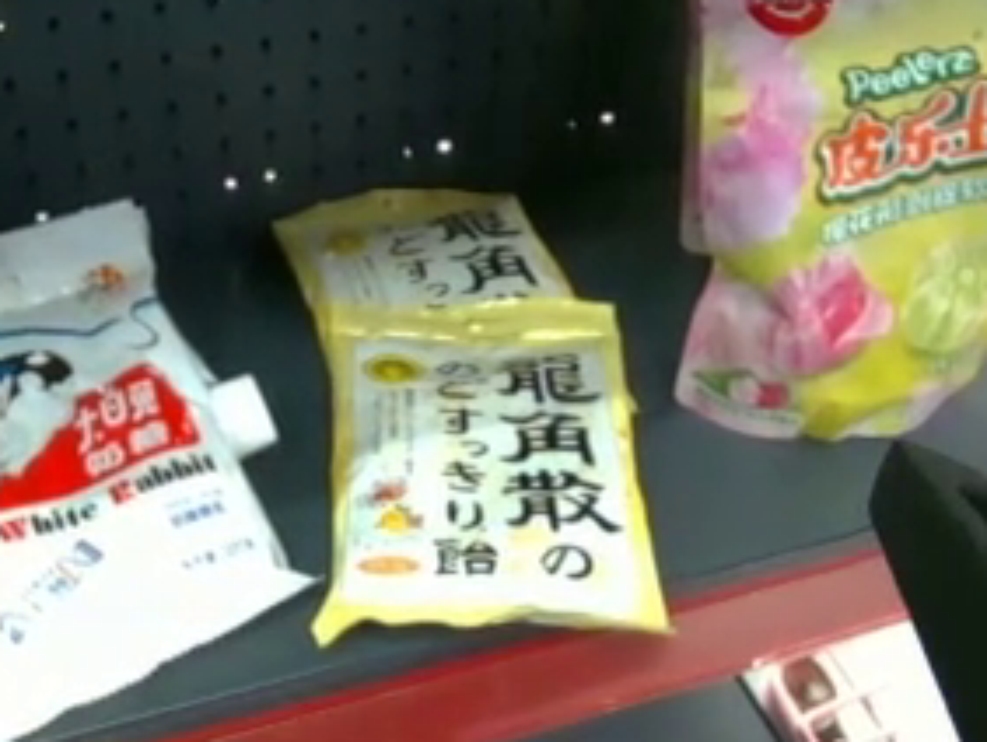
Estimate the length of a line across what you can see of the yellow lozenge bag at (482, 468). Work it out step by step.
Actual size ≈ 12.3 cm
Endpoints: (332, 473), (636, 464)
Size in the image = sqrt((636 - 332)^2 + (473 - 464)^2) = 304 px
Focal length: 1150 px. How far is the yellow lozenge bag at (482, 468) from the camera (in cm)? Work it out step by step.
Distance = focal length * actual size / size in the image = 1150 * 12.3 / 304 = 46.5 cm
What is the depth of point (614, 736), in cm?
85.0
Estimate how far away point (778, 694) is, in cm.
86.6
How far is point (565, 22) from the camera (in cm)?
58.4
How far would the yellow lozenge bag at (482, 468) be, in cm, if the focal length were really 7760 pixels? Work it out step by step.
Distance = focal length * actual size / size in the image = 7760 * 12.3 / 304 = 314.0 cm
